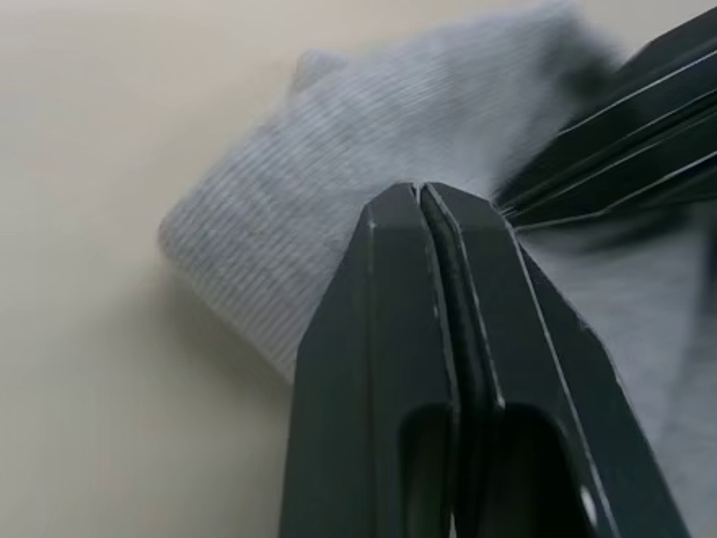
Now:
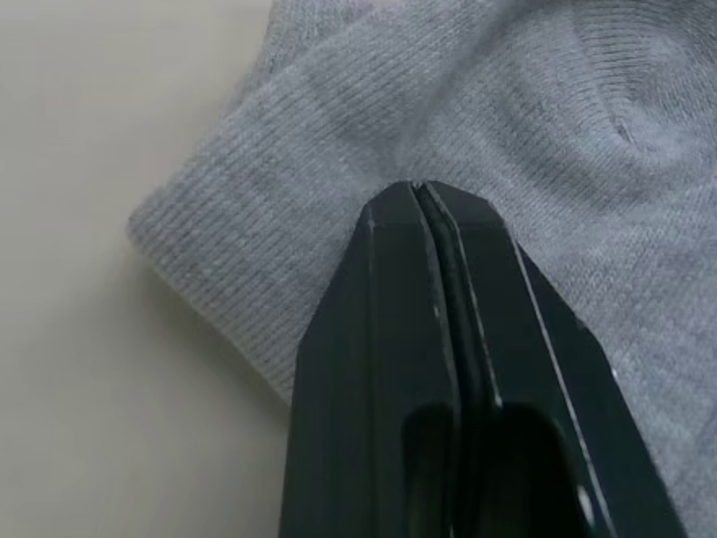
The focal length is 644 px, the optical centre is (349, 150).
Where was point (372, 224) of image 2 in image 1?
on the gripper
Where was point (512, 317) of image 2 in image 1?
on the gripper
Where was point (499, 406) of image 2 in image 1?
on the gripper
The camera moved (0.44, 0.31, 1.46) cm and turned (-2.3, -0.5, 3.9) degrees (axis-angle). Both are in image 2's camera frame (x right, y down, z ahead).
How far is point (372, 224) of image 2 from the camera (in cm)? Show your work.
Match in image 1: it moves with the camera, so can't triangulate
Depth ~ 7.4 cm
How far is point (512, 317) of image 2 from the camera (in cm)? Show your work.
Match in image 1: it moves with the camera, so can't triangulate
Depth ~ 6.4 cm
